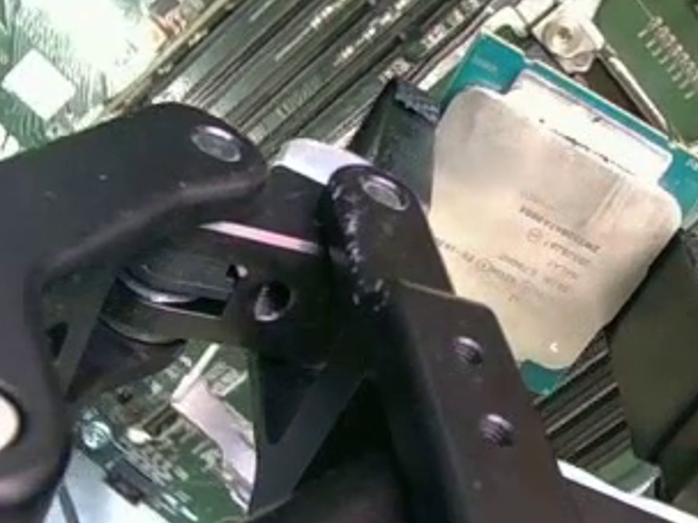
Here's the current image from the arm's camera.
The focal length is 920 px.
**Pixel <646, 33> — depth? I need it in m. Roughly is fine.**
It's about 0.21 meters away.

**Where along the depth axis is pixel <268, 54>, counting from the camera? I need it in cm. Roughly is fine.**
22 centimeters.

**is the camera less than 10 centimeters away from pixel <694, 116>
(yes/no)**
No.

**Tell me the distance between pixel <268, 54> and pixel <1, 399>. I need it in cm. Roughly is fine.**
Approximately 16 centimeters.

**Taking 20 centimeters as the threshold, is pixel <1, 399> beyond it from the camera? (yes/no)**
No.

